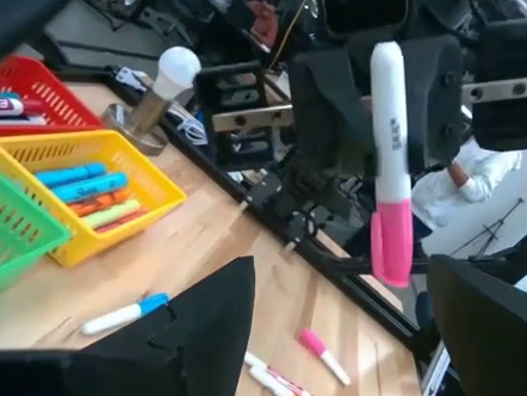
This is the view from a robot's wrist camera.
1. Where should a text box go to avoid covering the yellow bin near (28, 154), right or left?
Right.
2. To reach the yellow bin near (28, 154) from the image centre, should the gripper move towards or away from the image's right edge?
Away from.
